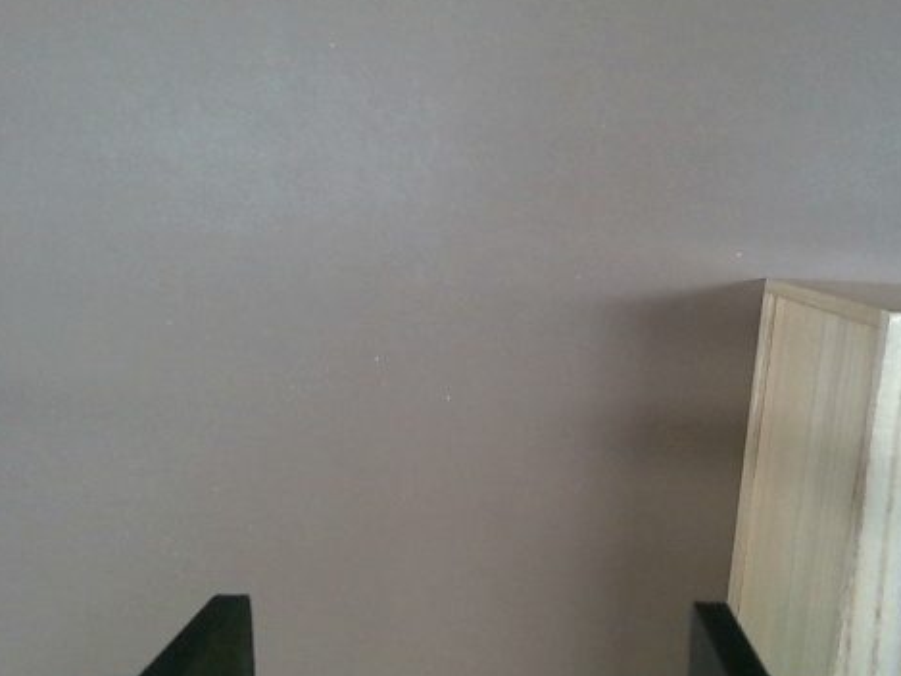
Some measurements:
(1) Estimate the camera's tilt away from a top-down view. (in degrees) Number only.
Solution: 10
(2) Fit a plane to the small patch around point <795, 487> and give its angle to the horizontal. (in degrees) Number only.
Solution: 88
